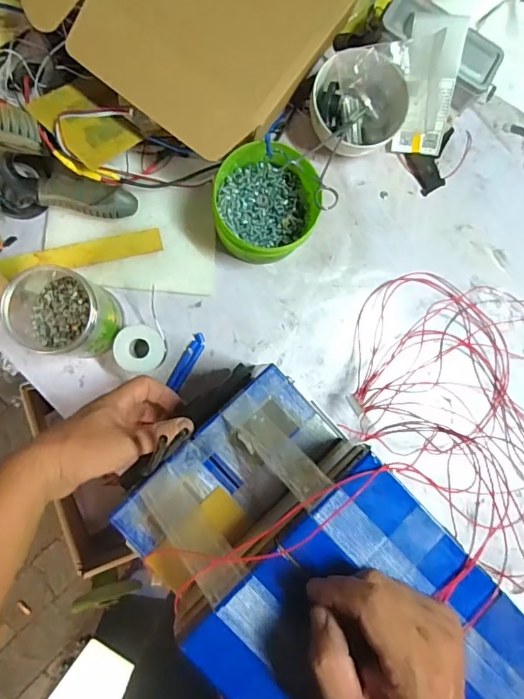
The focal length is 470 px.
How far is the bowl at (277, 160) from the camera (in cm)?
53.6
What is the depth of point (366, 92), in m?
0.53
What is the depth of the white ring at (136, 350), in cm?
53.1
